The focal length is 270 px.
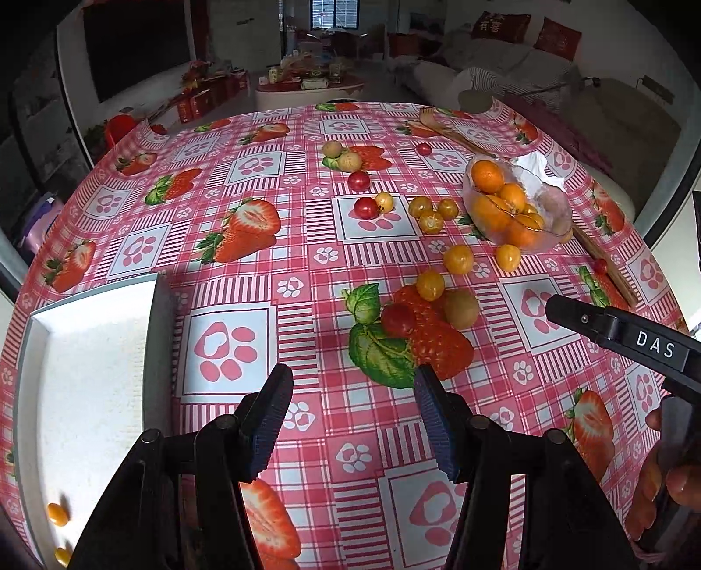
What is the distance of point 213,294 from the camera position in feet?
0.625

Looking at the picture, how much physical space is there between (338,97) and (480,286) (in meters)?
1.620

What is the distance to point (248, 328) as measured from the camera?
17.7cm

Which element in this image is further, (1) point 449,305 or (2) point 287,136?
(2) point 287,136

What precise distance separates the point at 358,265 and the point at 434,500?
0.573 feet

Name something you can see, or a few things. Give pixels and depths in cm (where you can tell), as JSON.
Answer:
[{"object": "red cherry tomato", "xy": [397, 318], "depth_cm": 16.7}, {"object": "small orange fruit", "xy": [58, 514]}, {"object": "yellow fruit", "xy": [431, 284], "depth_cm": 18.4}, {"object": "bowl", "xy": [517, 211]}, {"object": "white tray", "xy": [151, 340], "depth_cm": 13.4}, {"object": "brown kiwi-like fruit", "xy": [460, 309], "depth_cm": 16.8}]

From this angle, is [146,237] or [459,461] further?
[146,237]

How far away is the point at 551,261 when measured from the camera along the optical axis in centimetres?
22.7

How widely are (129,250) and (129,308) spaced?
0.102m

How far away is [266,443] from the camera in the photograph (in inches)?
3.05

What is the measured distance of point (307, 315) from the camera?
0.185m

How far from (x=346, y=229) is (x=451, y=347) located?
0.133m

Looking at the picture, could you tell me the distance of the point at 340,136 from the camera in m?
0.352

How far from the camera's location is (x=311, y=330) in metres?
0.179

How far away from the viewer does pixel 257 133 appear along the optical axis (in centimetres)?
35.9

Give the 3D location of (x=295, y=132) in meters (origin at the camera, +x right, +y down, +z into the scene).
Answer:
(-0.092, -0.264, 0.362)

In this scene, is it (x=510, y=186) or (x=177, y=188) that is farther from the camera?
(x=177, y=188)

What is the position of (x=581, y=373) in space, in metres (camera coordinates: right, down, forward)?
(0.189, 0.061, 0.159)
